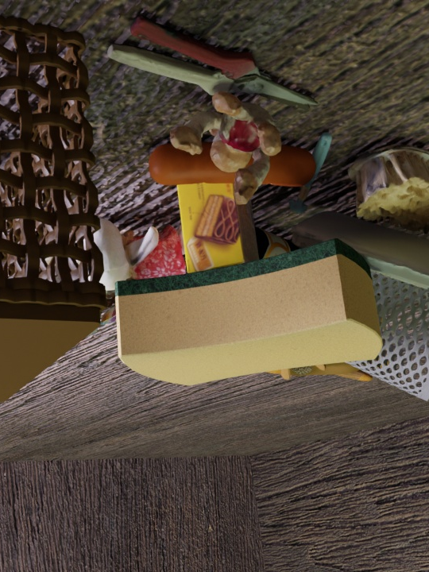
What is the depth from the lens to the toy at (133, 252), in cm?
81.3
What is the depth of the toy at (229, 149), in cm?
61.4
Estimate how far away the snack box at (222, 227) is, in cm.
75.9
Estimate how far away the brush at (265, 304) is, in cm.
74.8
